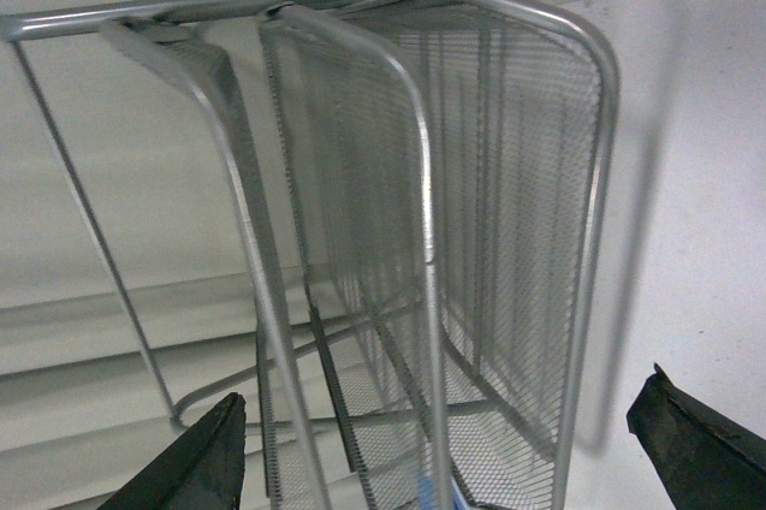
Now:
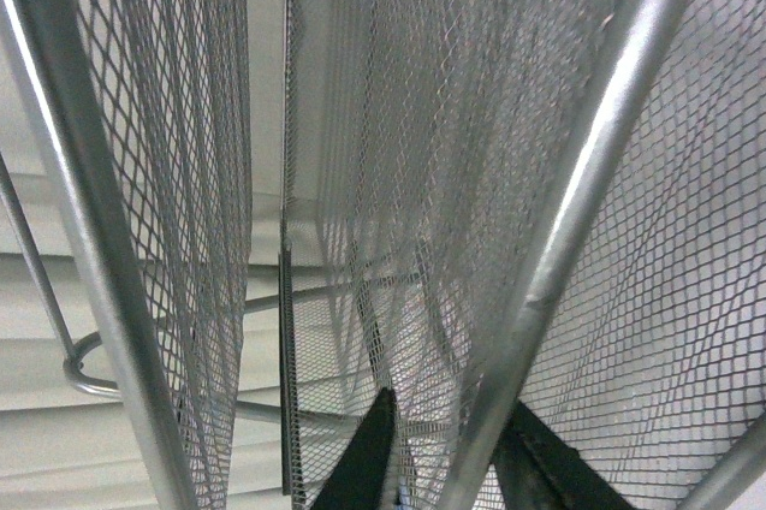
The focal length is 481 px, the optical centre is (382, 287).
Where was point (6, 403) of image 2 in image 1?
[117, 483]
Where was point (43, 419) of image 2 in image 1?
hidden
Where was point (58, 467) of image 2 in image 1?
out of view
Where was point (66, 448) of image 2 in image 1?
out of view
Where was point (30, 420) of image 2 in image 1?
hidden
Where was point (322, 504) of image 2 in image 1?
on the gripper
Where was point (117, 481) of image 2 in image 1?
out of view
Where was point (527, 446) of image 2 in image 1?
on the gripper
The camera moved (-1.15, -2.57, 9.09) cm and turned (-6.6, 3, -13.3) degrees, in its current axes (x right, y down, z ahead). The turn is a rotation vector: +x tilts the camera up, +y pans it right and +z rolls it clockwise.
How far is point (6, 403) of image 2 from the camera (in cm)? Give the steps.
Match in image 1: (117, 483)
Lens distortion: small
Corrected for the turn = (117, 483) rotated by (6.6, -3, 13.3) degrees = (60, 359)
Parallax in x = 60 - 6 = 54 px
Pixels from centre = 60 - 382 = -322 px
Depth = (focal length * move right - pixels from centre * move ahead) / parallax = (481 * (-1.15) - (-322) * 9.09) / 54 = (-553.15 - (-2926.98)) / 54 = 2373.83 / 54 = 44.0 cm
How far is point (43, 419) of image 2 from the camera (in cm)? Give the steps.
Match in image 1: hidden, so can't triangulate
Estimated depth ~ 46.0 cm
